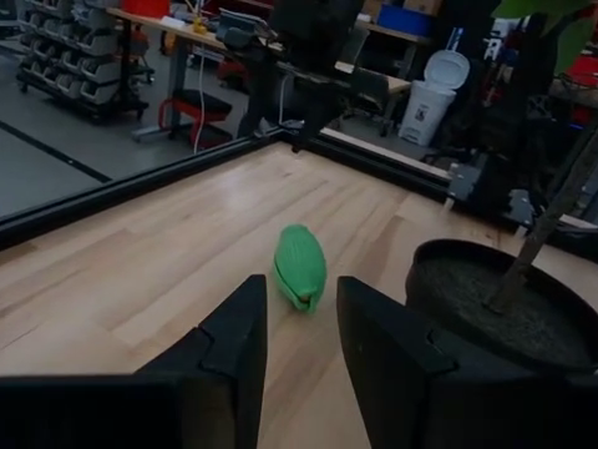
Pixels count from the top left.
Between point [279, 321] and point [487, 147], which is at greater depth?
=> Point [487, 147].
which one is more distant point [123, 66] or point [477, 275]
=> Point [123, 66].
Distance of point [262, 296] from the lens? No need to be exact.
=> ~9 centimetres.
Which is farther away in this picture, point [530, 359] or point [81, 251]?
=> Point [81, 251].
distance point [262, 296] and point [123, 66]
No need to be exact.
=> ~375 centimetres.
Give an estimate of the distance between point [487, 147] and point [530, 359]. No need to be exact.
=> ~44 centimetres.
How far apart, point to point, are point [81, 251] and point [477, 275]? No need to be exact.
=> ~33 centimetres.
